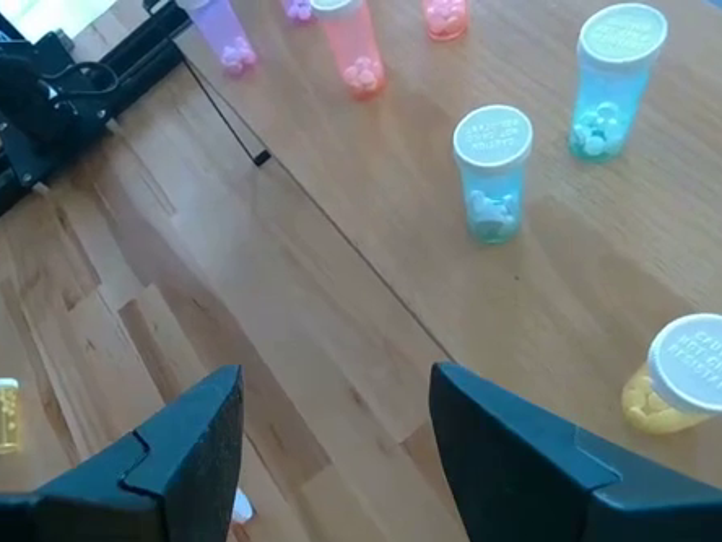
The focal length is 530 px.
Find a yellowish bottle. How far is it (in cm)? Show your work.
Position in the image: (704, 376)
Opposite edges: (677, 319), (710, 418)
Apparent span = sqrt((710 - 677)^2 + (418 - 319)^2) = 104 px
True span: about 2.7 cm
Distance from the camera = focal length * true span / apparent span = 530 * 2.7 / 104 = 13.8 cm
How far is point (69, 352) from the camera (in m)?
0.487
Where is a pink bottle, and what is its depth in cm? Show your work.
Position in the image: (343, 25)
Opposite edges: (334, 52), (374, 35)
Apparent span = sqrt((374 - 334)^2 + (52 - 35)^2) = 43 px
True span: about 2.2 cm
Distance from the camera = focal length * true span / apparent span = 530 * 2.2 / 43 = 27.1 cm
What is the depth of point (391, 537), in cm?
33.7
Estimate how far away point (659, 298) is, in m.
0.203
